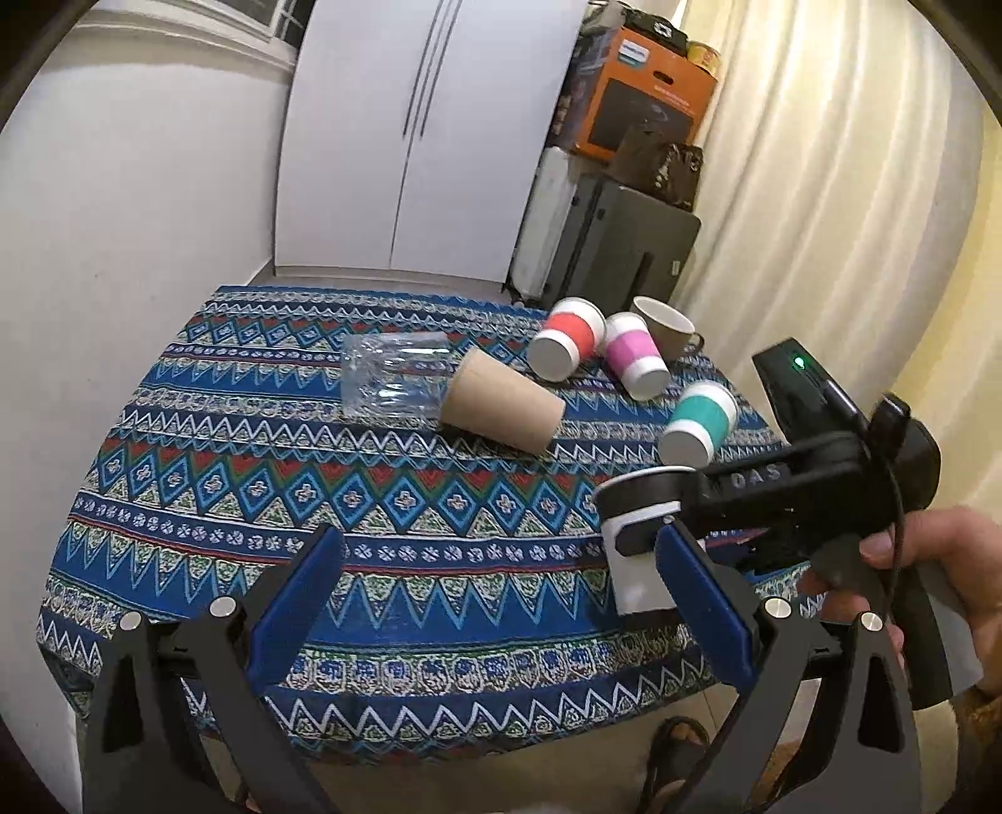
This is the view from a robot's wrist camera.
Turning the image 90 degrees clockwise, in which half would the beige mug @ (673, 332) land, bottom or top? Format: JSON
Answer:
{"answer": "bottom"}
If this photo were mirrored left to right, would the beige mug end up on the right half? Format: JSON
Answer:
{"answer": "no"}
Someone says the beige mug is farther from the camera than the brown paper cup @ (492, 402). Are they right? Format: JSON
Answer:
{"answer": "yes"}
